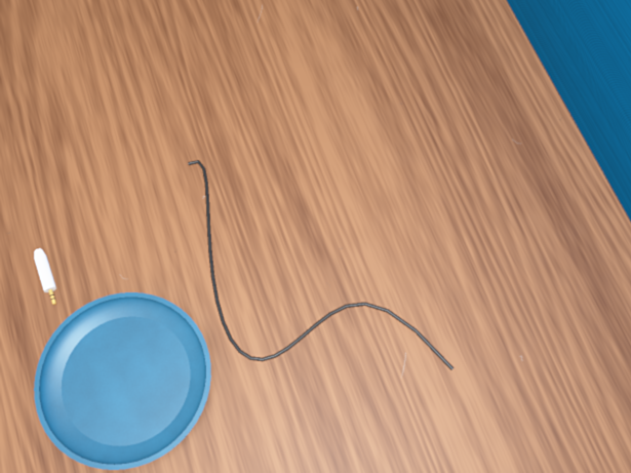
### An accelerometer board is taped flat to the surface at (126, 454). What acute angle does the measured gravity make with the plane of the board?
67°

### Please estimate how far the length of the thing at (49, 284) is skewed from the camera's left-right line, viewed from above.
67°

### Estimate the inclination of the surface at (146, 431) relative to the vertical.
90°

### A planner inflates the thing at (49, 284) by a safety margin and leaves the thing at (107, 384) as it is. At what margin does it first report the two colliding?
0.8 inches

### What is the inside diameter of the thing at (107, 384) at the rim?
5.3 inches

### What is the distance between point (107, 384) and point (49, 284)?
3.9 inches

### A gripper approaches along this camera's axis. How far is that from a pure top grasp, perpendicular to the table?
21°

